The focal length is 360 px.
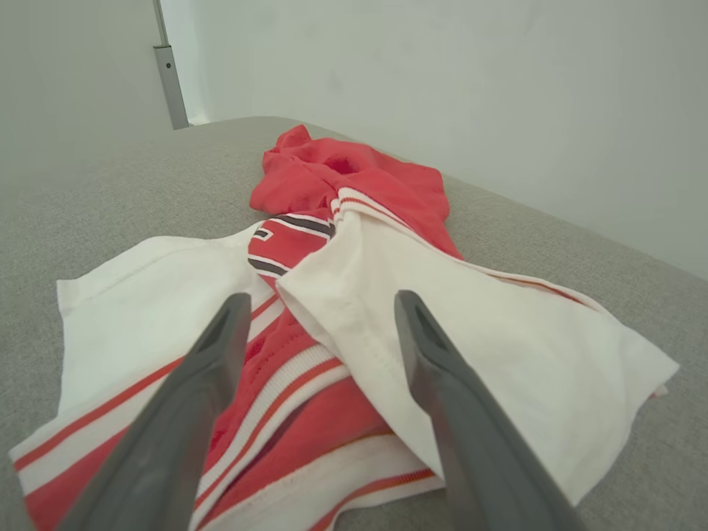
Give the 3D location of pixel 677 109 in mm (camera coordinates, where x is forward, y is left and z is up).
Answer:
(367, -319, 154)

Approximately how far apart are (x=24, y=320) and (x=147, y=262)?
79 millimetres

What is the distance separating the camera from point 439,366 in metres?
0.080

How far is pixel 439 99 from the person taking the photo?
0.541 m

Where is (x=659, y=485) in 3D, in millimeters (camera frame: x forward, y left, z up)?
(126, -113, -81)

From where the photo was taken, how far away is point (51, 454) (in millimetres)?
111

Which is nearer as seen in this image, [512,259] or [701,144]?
[512,259]

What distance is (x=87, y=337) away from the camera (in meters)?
0.177

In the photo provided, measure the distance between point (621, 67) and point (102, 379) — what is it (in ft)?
1.715

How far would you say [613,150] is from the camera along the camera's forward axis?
1.368 feet

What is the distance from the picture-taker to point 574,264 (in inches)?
9.71

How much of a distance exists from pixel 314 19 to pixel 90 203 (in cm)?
53.5

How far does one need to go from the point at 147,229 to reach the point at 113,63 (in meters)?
0.851

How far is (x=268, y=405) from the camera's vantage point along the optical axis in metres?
0.123

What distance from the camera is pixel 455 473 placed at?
6.5 centimetres

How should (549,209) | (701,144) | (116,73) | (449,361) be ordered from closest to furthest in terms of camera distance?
(449,361) → (701,144) → (549,209) → (116,73)
